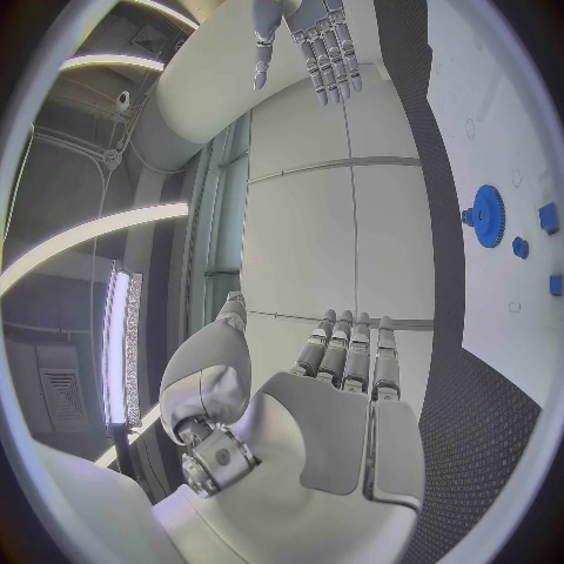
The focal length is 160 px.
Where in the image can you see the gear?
[488, 214]

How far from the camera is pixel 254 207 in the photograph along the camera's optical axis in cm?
127.8

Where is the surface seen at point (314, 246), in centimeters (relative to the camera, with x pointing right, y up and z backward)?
(20.0, 19.9, -105.3)

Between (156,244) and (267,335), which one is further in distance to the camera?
(156,244)

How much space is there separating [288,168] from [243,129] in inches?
49.37

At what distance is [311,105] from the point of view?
1.055 m

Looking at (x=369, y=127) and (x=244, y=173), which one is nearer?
(x=369, y=127)

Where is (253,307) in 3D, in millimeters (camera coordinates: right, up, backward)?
(-223, -138, -1124)

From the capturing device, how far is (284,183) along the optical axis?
1.171 metres

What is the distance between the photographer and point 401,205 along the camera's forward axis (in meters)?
0.831

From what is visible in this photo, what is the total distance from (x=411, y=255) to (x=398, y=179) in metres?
0.431

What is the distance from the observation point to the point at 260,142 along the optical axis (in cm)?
127.2

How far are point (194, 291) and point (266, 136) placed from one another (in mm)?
1504

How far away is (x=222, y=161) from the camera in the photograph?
75.33 inches

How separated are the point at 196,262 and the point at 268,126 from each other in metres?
1.395

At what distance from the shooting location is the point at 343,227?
0.980 metres

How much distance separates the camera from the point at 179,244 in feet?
4.997
